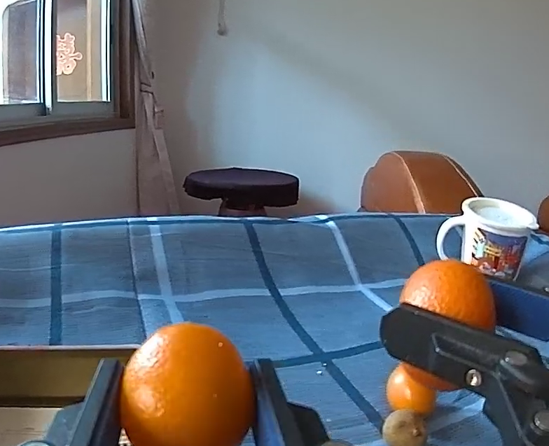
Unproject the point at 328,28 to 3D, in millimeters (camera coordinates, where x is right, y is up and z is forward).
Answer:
(362, 1154, 2365)

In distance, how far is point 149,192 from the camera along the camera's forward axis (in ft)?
8.01

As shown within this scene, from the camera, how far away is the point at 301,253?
0.47 meters

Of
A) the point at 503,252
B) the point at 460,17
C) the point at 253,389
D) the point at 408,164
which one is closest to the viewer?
the point at 253,389

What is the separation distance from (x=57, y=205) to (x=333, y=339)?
164.9 cm

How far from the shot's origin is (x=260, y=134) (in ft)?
8.47

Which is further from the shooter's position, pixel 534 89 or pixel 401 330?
pixel 534 89

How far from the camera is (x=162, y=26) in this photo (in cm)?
245.9

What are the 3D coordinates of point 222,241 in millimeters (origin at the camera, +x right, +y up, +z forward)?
(-55, -20, 446)

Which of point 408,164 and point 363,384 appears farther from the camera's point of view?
point 408,164

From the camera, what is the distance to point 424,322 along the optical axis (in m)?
0.12

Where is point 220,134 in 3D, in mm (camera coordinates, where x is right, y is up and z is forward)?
(-319, 549, 2607)

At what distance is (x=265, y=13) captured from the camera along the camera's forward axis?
7.829ft

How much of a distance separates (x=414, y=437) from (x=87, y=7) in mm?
2393

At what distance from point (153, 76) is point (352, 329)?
2360mm

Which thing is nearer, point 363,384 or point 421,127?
point 363,384

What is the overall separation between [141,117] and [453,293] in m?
2.43

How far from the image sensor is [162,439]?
0.09m

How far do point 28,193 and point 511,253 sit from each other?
1603mm

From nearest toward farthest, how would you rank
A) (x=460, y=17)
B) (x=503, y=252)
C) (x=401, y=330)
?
1. (x=401, y=330)
2. (x=503, y=252)
3. (x=460, y=17)

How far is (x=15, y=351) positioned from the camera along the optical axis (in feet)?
0.69

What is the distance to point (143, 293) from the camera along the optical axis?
1.226ft

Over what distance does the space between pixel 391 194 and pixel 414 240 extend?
115.9 cm
